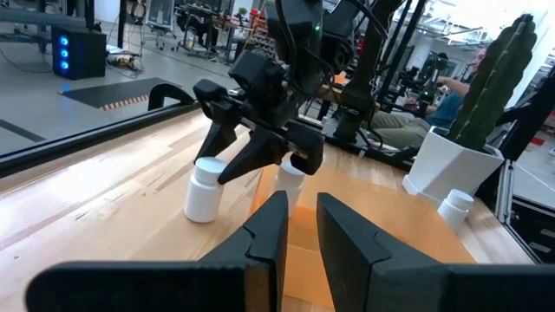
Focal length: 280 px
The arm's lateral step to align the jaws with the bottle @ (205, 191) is 0.09 m left.
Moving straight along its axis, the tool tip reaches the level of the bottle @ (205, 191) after 0.19 m.
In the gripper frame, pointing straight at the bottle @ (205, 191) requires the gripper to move down.
